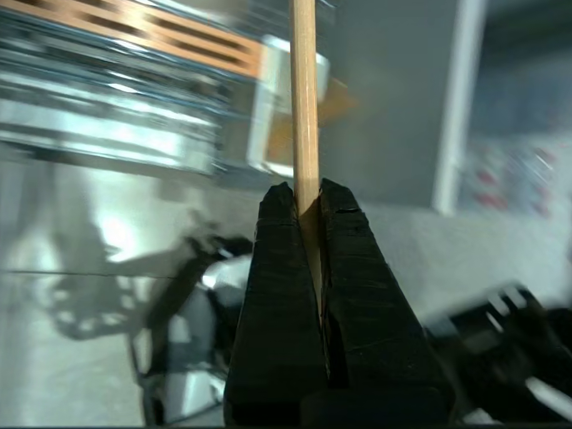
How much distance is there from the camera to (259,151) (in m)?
0.502

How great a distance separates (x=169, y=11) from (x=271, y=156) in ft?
0.674

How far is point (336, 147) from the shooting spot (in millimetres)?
523

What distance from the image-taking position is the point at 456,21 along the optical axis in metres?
0.361

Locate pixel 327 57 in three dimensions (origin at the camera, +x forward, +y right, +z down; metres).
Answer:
(0.556, 0.055, -0.215)

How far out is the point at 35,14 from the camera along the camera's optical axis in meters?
0.403

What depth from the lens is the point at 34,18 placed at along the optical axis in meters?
0.408

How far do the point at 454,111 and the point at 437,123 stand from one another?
0.017 m

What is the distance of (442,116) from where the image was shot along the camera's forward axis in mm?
366

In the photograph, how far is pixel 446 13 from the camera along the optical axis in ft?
1.218

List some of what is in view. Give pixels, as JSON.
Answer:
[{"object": "long thin light-wooden chopstick", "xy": [304, 94]}]

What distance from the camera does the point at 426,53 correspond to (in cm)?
39.2

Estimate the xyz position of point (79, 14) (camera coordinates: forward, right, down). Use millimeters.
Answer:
(411, -216, -209)
